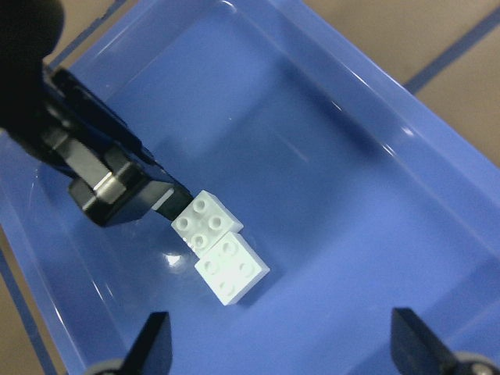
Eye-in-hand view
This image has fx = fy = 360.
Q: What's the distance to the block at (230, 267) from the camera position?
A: 8.7 in
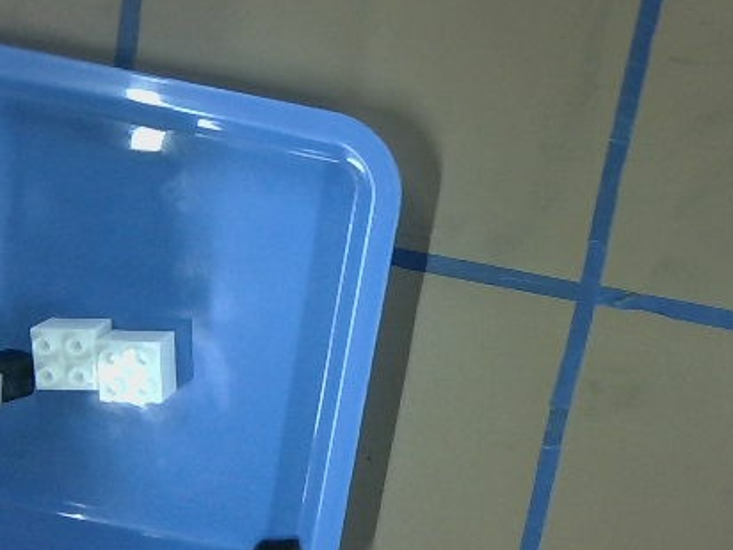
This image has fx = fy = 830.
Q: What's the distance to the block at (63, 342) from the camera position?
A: 16.0 in
